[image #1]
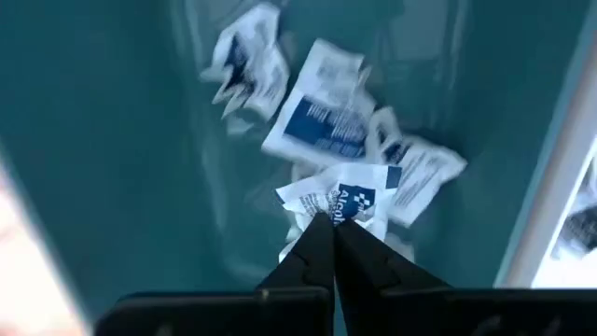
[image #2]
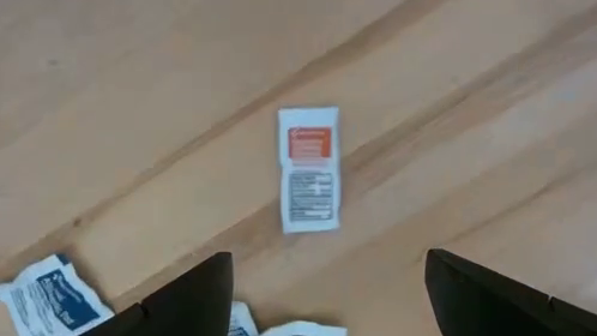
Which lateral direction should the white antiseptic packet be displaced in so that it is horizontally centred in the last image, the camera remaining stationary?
right
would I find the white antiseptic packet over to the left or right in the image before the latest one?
right
